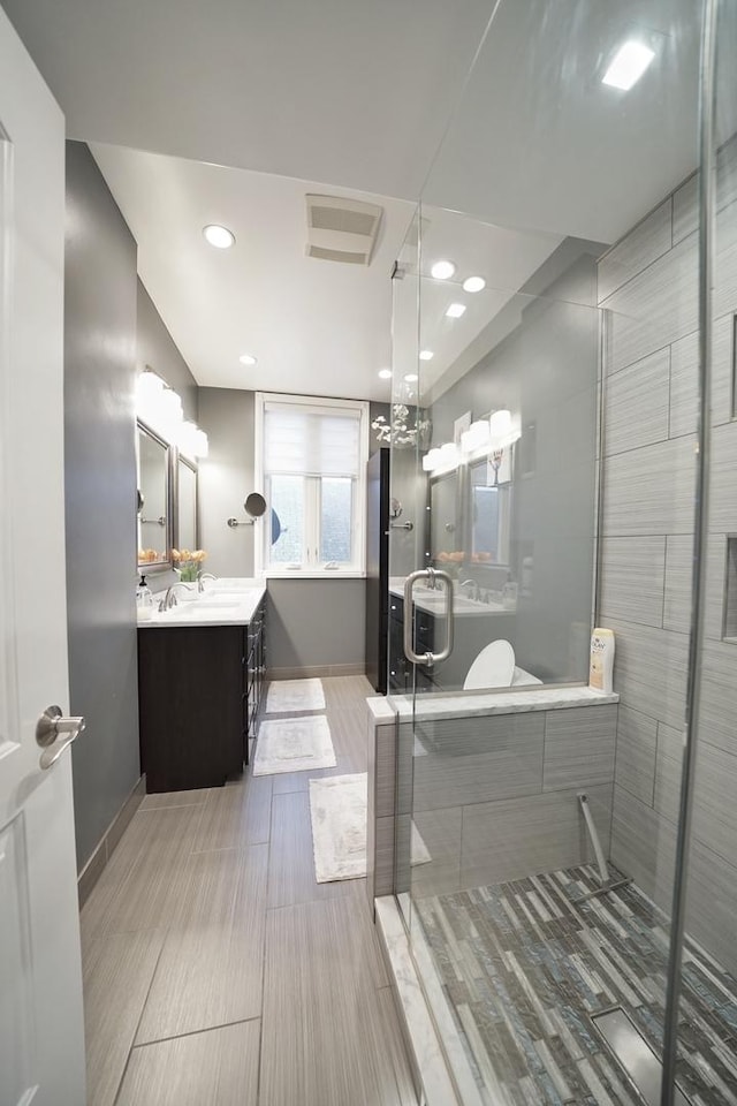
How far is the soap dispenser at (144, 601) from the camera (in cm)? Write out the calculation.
Edge pixels: (143, 575), (145, 620)
Actual size ≈ 25.3 cm
Size in pixels = sqrt((145 - 143)^2 + (620 - 575)^2) = 45 px
Focal length ≈ 380 px
Distance = focal length * actual size / size in pixels = 380 * 25.3 / 45 = 213.6 cm
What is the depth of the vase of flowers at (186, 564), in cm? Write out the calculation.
Edge pixels: (171, 558), (205, 558)
Actual size ≈ 25.4 cm
Size in pixels = 205 - 171 = 34 px
Distance = focal length * actual size / size in pixels = 380 * 25.4 / 34 = 283.9 cm
